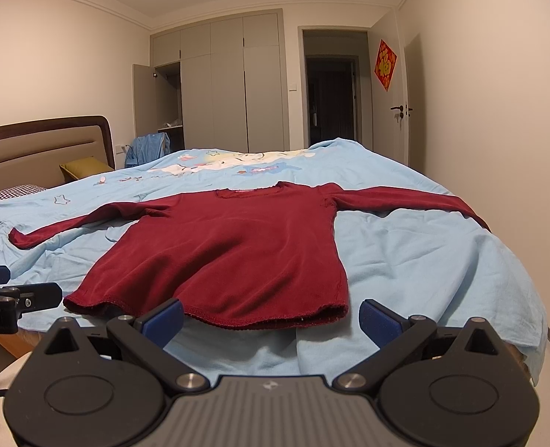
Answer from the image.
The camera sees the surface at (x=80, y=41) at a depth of one hundred sixty-seven centimetres.
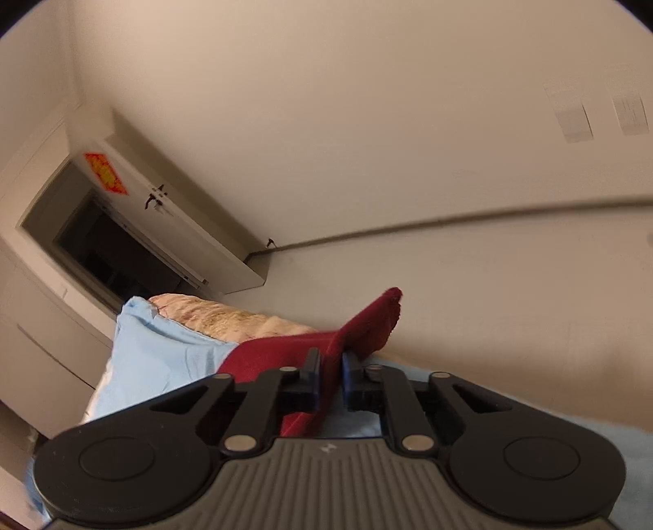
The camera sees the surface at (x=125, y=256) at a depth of three hundred twenty-two centimetres.
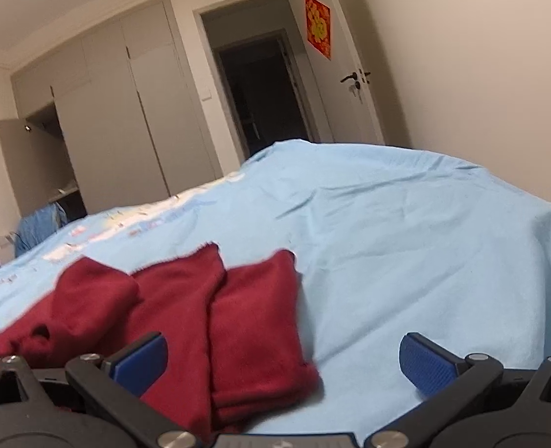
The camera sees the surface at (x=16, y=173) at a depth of two hundred sixty centimetres.
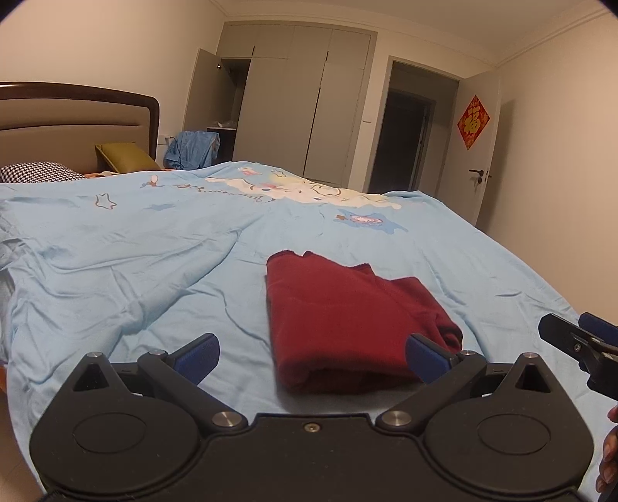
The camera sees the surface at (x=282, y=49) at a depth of two hundred forty-two centimetres.
